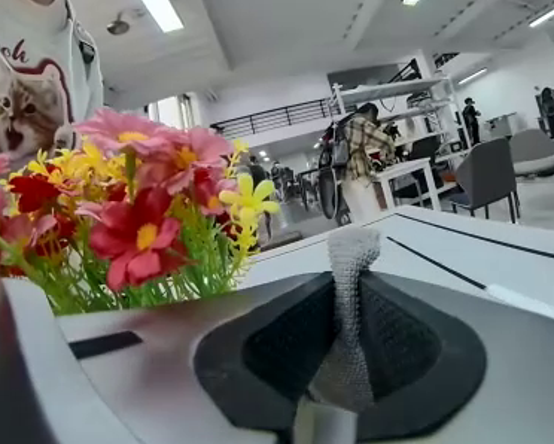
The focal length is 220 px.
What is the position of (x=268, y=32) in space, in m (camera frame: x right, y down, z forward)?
(-0.278, -2.484, 2.398)

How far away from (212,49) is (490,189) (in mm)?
3591

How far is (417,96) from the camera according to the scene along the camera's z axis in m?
2.690

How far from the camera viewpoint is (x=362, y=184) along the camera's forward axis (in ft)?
6.330

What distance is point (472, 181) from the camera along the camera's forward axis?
1018mm

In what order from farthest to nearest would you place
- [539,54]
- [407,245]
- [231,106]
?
[231,106] > [539,54] > [407,245]

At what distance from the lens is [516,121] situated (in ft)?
7.842

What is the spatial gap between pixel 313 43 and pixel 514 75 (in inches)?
164.29

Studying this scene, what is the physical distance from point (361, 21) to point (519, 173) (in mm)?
2816

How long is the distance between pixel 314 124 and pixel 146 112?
368.9cm

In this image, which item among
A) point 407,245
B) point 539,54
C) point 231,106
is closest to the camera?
point 407,245

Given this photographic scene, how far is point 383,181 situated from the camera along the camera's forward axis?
1.804m

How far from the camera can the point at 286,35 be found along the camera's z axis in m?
2.510

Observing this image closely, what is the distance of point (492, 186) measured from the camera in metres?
1.002

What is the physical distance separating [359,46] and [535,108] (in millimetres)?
3768

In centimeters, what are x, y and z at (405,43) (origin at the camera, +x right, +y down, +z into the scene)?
(215.1, -313.8, 269.7)

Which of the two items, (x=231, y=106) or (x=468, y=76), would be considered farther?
(x=231, y=106)

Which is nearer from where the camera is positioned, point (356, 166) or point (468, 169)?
point (468, 169)

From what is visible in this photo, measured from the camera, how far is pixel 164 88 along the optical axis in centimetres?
311.5

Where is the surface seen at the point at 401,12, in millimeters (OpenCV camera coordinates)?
(1620, -2981, 1962)

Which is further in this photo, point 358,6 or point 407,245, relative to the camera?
point 358,6

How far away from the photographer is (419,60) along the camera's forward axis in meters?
2.819

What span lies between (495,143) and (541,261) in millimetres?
1392
